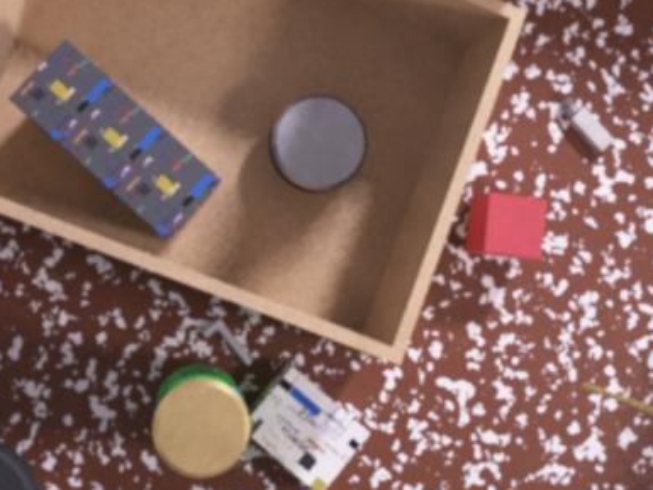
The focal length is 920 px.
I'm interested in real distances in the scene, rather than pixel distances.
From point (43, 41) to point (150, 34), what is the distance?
0.308 feet

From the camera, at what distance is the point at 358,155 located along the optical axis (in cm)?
80.1

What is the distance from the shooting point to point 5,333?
0.79 meters

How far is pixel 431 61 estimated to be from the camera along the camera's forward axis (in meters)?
0.85

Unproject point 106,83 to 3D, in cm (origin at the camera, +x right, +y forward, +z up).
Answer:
(-17.2, 70.3, 12.5)

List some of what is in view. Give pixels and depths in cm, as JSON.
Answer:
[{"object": "plug", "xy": [586, 126], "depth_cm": 86.3}, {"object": "can", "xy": [318, 143], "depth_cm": 79.5}, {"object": "box", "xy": [304, 429], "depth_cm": 80.2}]

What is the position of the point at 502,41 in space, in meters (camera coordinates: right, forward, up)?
(0.141, 0.737, 0.164)

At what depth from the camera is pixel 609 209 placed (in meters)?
0.88

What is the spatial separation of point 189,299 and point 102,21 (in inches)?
10.20

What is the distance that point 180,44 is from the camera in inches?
31.95

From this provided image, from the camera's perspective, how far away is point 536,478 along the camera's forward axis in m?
0.86

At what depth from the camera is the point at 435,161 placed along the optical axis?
809mm

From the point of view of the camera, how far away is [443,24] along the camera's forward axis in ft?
2.65

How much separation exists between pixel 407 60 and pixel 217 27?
0.18 meters
